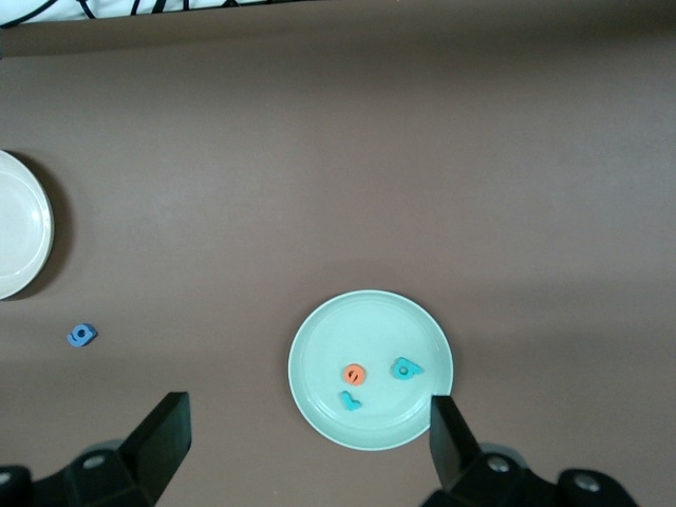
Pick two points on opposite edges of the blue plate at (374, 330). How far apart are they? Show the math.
Real size: about 19.9 cm
Opposite edges: (327, 438), (410, 300)
Apparent size = sqrt((410 - 327)^2 + (438 - 300)^2) = 161 px
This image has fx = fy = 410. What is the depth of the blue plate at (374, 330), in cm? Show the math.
Depth = focal length * real size / apparent size = 410 * 19.9 / 161 = 50.7 cm
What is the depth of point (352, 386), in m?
0.51
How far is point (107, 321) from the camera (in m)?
0.53
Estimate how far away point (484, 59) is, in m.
0.48
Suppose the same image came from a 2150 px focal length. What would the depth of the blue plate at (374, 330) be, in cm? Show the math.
Depth = focal length * real size / apparent size = 2150 * 19.9 / 161 = 265.7 cm
